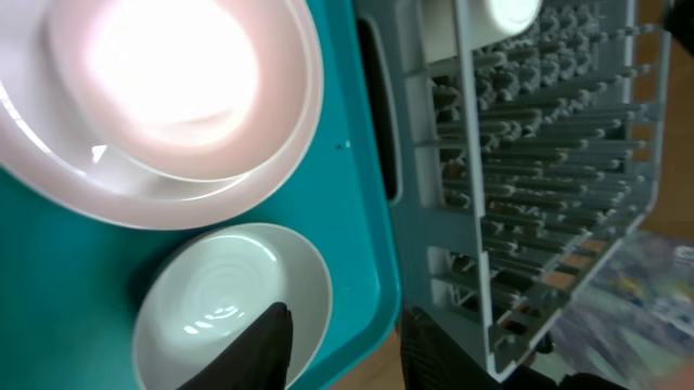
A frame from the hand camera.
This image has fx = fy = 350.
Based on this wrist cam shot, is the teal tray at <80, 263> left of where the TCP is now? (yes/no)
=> Yes
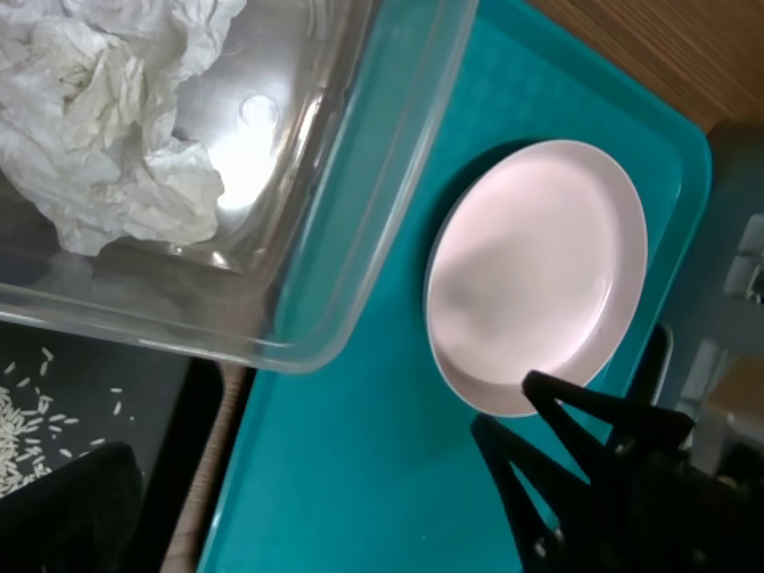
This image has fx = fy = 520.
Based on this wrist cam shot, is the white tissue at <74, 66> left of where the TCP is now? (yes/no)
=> Yes
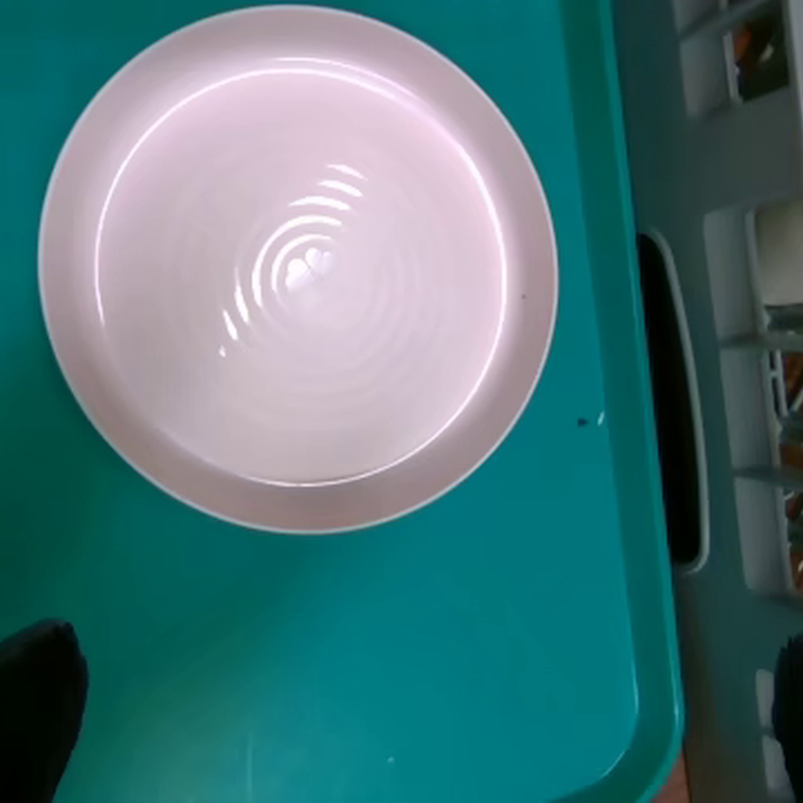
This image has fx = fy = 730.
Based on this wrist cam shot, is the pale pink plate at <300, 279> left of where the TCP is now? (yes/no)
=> Yes
